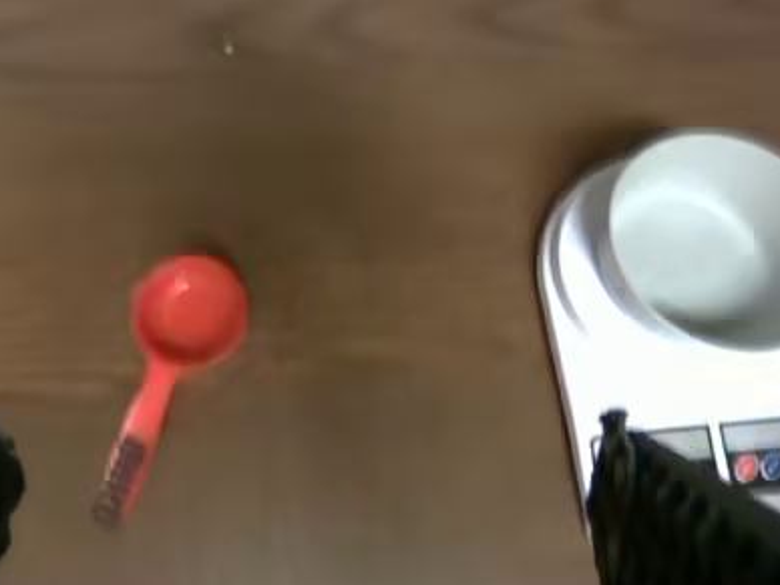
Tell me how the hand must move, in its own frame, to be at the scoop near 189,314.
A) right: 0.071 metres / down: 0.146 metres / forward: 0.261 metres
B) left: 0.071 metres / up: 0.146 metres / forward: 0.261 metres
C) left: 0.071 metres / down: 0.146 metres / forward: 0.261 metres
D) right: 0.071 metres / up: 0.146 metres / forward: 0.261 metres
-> C) left: 0.071 metres / down: 0.146 metres / forward: 0.261 metres
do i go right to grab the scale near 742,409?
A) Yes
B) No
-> A) Yes
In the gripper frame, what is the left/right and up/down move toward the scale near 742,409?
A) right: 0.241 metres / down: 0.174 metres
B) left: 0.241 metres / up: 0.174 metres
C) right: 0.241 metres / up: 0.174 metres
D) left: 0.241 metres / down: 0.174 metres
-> A) right: 0.241 metres / down: 0.174 metres
